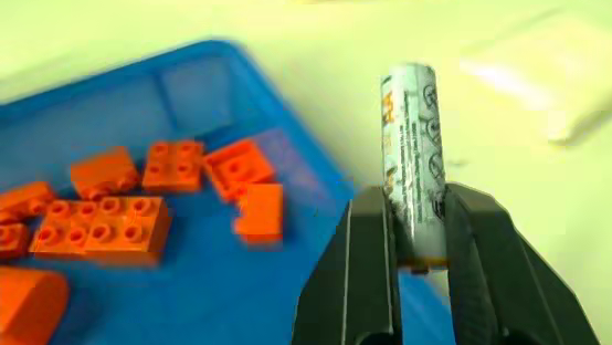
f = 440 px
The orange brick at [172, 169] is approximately 1.2 inches in width.
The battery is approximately 0.5 inches in width.
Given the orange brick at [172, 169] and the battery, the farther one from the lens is the orange brick.
